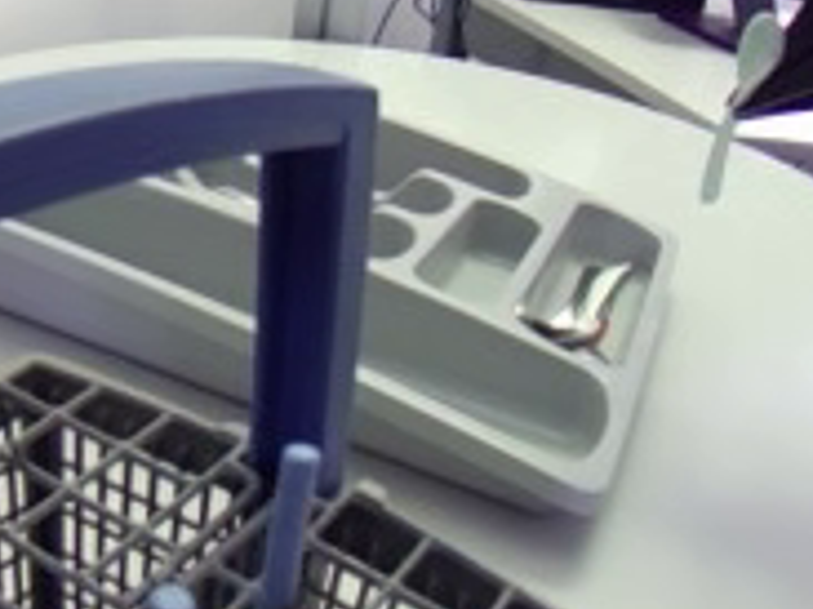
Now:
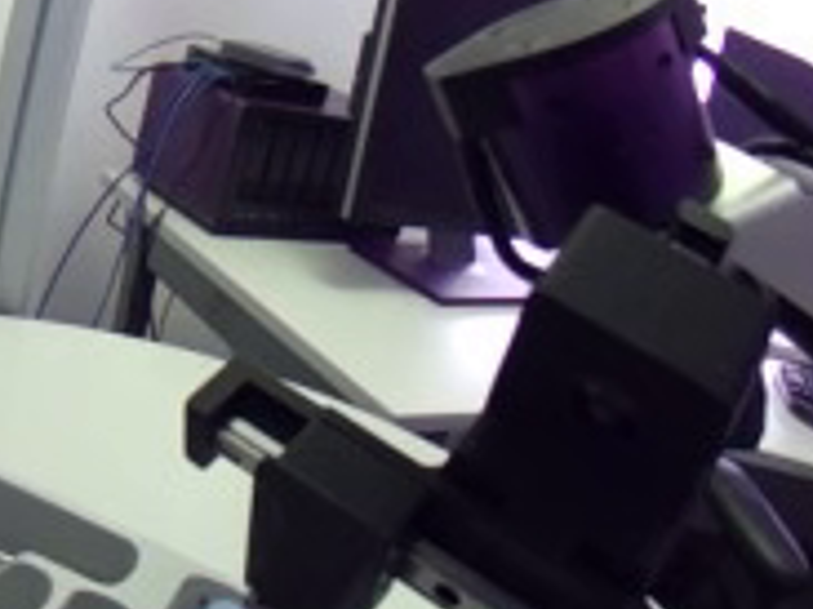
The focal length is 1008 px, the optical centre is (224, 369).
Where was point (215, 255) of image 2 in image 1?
[533, 14]
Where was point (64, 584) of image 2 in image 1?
[465, 194]
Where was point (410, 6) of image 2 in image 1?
out of view
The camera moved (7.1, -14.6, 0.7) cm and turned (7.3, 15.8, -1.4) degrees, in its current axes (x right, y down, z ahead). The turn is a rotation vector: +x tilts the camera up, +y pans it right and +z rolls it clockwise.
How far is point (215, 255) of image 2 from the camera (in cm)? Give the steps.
Same point in image 1: (533, 14)
Lens distortion: too large to triangulate
Depth ≈ 133.4 cm
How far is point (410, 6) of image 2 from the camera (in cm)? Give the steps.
Same point in image 1: out of view, so can't triangulate
Depth ≈ 117.3 cm
